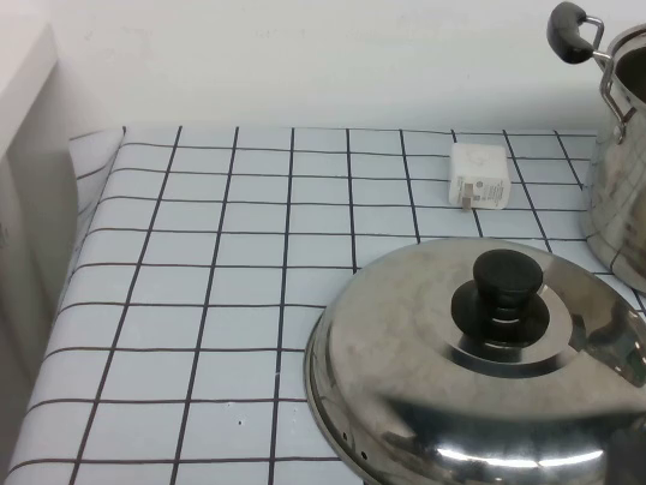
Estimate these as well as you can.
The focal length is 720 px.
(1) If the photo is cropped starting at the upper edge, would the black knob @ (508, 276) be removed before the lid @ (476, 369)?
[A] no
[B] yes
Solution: [B] yes
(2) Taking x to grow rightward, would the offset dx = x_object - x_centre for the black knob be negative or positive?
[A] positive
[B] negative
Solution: [A] positive
